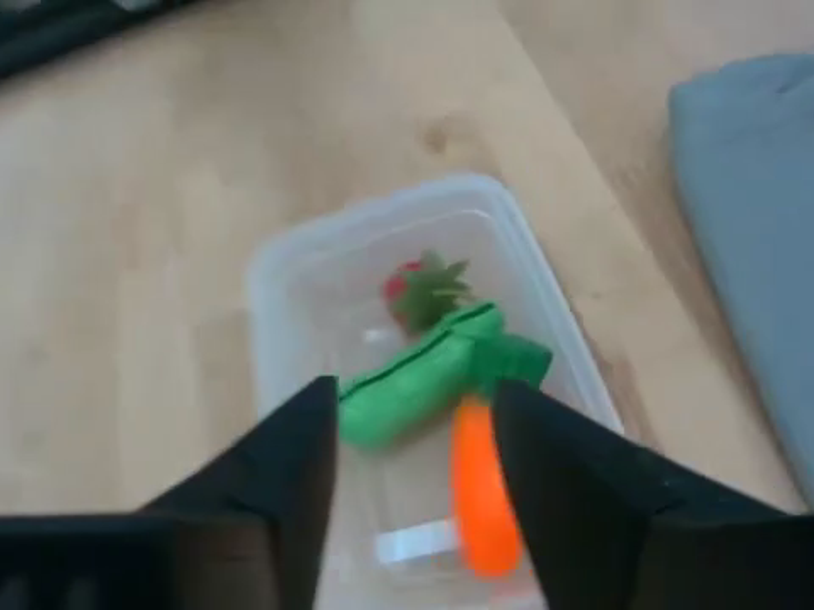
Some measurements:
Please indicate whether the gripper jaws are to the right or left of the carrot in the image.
Left
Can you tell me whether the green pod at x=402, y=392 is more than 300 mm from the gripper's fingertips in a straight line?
No
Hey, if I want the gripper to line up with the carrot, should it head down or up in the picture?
Down
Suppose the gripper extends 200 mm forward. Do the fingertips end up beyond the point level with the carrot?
Yes
